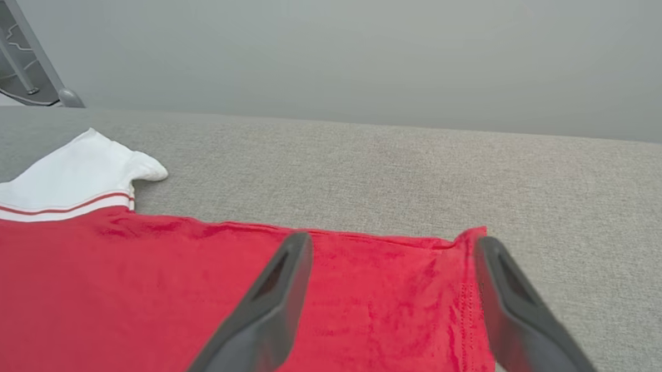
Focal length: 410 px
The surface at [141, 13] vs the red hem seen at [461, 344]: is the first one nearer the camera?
No.
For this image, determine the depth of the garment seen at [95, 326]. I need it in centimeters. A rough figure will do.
25 cm.
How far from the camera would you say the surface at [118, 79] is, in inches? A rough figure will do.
26 in.
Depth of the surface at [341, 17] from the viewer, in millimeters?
513 mm.
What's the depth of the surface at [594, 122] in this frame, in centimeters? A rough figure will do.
51 cm.
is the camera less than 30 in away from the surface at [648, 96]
Yes.
